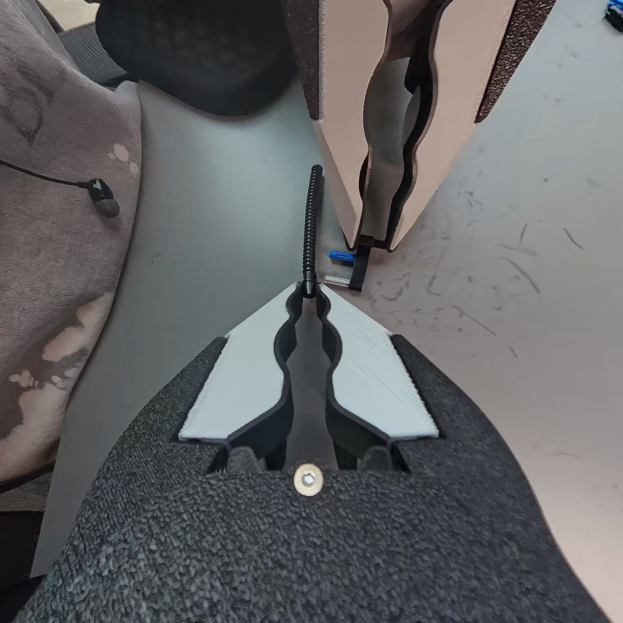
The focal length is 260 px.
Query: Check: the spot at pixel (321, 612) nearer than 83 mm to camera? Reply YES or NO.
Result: YES.
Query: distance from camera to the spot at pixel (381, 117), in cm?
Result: Roughly 17.5 cm.
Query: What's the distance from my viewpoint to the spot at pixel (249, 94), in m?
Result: Roughly 0.182 m.
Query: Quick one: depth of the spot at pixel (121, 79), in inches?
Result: Roughly 9.0 in.
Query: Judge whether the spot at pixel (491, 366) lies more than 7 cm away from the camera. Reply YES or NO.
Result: YES.
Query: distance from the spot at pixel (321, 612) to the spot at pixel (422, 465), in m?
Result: Roughly 0.032 m.
